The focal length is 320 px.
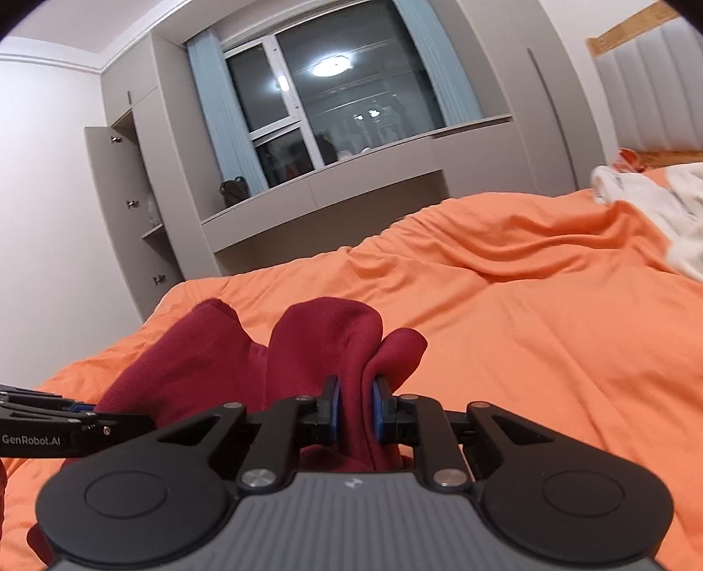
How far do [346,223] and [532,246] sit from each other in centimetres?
137.4

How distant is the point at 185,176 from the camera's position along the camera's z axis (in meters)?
1.684

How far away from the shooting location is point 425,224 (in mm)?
760

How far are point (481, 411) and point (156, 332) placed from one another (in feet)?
3.721

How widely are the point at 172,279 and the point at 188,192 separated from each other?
2.353 ft

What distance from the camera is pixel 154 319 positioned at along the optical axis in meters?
1.027

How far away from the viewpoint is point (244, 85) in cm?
206.7

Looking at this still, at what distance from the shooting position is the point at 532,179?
1.451 meters

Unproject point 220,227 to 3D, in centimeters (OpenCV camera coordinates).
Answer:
(-79.0, -45.7, 176.5)

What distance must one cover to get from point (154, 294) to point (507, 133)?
2364 mm

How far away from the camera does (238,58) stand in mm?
1981

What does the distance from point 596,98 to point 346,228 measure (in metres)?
1.712

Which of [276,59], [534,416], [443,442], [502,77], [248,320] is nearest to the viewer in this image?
[443,442]

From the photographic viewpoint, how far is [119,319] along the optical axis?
1626 mm

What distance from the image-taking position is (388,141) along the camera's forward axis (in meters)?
2.238

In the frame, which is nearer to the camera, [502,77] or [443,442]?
[443,442]

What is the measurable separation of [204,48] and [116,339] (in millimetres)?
2283

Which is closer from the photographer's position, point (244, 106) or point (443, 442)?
point (443, 442)

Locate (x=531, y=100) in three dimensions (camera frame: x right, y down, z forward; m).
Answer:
(0.945, -1.096, 1.300)

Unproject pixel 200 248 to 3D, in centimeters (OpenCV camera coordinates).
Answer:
(-94.7, -34.5, 182.0)

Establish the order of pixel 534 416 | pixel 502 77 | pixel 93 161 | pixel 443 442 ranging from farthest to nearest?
pixel 93 161 > pixel 502 77 > pixel 534 416 > pixel 443 442

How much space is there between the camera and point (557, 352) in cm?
31.5

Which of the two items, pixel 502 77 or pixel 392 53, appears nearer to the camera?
pixel 502 77
